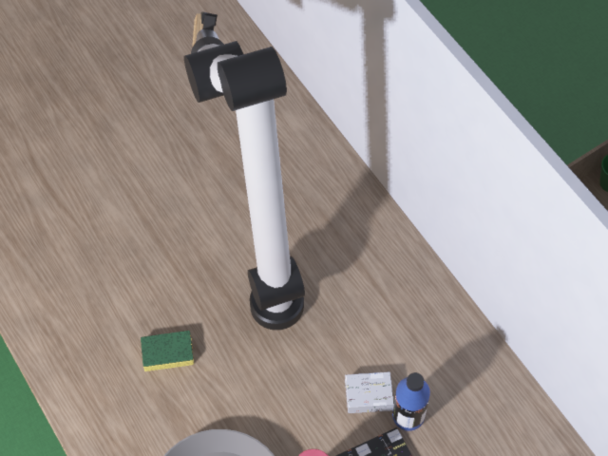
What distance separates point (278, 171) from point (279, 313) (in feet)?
1.259

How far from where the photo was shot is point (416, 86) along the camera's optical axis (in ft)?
6.799

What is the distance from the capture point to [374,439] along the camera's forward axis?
2.140m

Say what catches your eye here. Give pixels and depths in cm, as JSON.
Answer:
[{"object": "bottle", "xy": [410, 402], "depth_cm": 206.3}, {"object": "sponge", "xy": [166, 351], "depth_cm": 221.4}]

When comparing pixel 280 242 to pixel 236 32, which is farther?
pixel 236 32

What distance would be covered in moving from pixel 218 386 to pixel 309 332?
0.655 ft

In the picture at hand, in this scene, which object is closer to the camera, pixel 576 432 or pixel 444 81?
pixel 444 81

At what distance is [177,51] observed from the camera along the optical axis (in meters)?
2.619

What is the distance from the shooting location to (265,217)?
2018mm

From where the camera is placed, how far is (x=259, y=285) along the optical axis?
2.167m

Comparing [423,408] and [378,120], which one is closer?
[423,408]

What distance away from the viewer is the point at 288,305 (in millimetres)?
2242

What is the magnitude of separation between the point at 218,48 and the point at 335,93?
586 millimetres

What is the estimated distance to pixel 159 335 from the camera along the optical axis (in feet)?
7.318

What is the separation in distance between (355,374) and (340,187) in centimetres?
43.0

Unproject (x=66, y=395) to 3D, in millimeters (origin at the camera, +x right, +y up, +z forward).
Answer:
(-436, -309, 2197)

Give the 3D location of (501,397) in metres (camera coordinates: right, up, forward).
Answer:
(0.363, -0.312, 2.195)

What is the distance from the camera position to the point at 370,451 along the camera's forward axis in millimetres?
2128
